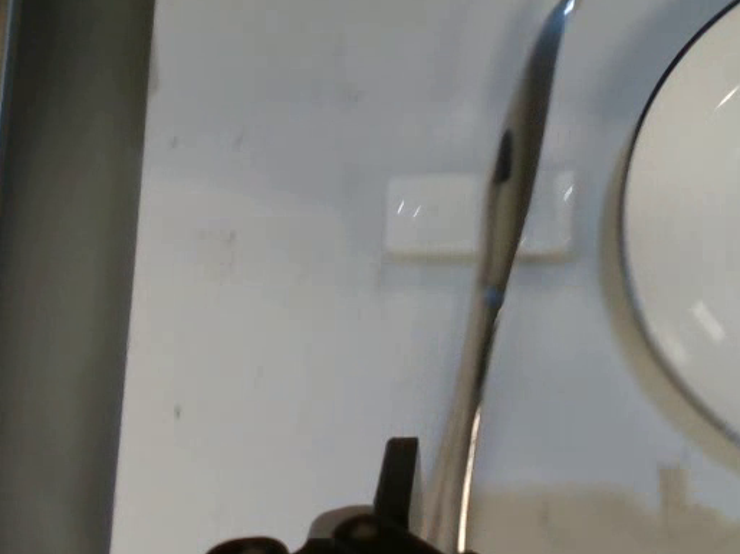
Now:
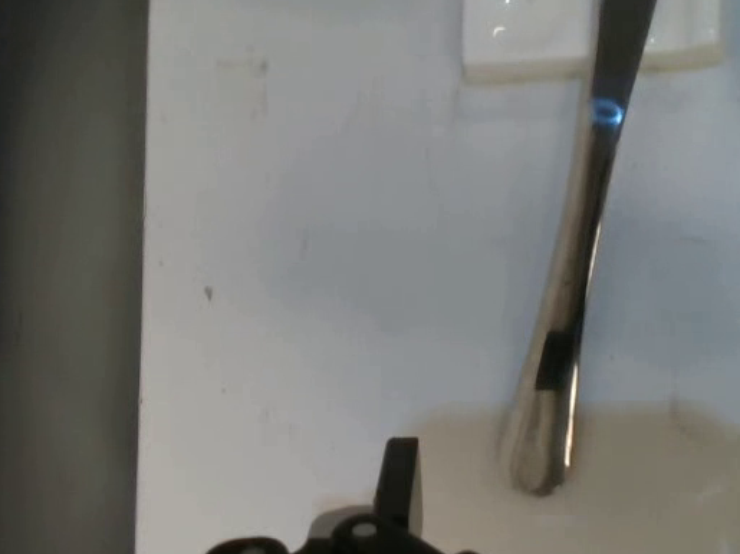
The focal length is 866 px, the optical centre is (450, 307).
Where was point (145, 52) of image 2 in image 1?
[137, 217]
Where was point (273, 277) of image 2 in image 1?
[231, 404]
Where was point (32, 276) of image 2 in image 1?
[28, 392]
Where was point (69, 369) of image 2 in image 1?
[55, 472]
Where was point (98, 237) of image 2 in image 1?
[87, 362]
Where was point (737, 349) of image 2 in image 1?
[586, 474]
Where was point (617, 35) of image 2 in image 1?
[498, 237]
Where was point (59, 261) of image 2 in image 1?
[52, 381]
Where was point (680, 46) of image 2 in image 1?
[545, 247]
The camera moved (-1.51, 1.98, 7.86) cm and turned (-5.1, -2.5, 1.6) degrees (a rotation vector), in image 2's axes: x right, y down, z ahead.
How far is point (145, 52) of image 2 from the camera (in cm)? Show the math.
Same point in image 1: (137, 217)
Lens distortion: small
Corrected for the turn = (137, 217) rotated by (5.1, 2.5, -1.6) degrees = (172, 148)
Shift in y = 148 - 52 = 96 px
Pixels from centre = 148 - 307 = -159 px
Depth = (focal length * move down - pixels from centre * move ahead) / shift = (866 * 1.98 - (-159) * 7.86) / 96 = (1714.68 - (-1249.74)) / 96 = 2964.42 / 96 = 30.9 cm
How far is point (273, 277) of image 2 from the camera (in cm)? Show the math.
Same point in image 1: (231, 404)
Lens distortion: small
Corrected for the turn = (231, 404) rotated by (5.1, 2.5, -1.6) degrees = (274, 331)
Shift in y = 331 - 277 = 54 px
Pixels from centre = 331 - 307 = 24 px
Depth = (focal length * move down - pixels from centre * move ahead) / shift = (866 * 1.98 - 24 * 7.86) / 54 = (1714.68 - 188.64) / 54 = 1526.04 / 54 = 28.3 cm
